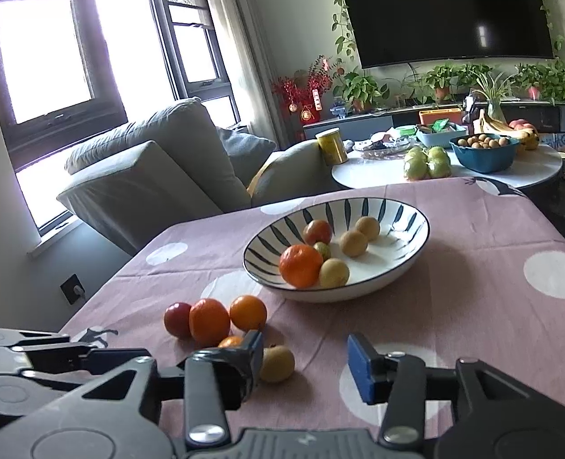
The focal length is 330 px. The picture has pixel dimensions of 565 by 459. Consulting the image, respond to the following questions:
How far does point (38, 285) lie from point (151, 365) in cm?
115.8

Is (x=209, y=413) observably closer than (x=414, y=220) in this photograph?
Yes

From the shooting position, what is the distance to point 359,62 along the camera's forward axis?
2264 millimetres

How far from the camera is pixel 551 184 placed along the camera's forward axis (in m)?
0.619

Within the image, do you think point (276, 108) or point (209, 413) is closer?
point (209, 413)

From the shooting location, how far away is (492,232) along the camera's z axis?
28.7 centimetres

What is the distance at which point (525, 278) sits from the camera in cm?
21.4

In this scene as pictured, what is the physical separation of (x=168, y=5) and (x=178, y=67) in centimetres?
46.2

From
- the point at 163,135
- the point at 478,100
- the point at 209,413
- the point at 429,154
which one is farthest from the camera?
the point at 478,100

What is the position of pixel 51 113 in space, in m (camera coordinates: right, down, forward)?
(-0.935, -0.488, 1.042)

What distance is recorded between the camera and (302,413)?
0.176 m

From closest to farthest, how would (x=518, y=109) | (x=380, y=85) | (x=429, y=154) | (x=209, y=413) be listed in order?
(x=209, y=413)
(x=429, y=154)
(x=518, y=109)
(x=380, y=85)

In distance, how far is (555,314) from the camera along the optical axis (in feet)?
0.561

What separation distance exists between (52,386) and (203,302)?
0.146 m

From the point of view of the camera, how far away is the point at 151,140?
701 millimetres

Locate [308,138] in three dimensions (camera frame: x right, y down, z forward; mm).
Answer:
(191, -690, 2446)

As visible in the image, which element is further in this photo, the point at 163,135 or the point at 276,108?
the point at 276,108

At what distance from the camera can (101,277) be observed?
1.148 metres

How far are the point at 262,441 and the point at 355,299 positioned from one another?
0.219m

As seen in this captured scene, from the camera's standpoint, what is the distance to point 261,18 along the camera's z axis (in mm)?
2317

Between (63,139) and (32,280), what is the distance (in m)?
0.578

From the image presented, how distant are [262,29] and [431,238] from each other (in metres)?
2.619

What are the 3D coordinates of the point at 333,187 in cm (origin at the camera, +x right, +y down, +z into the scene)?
(18.3, -15.5, 119.5)
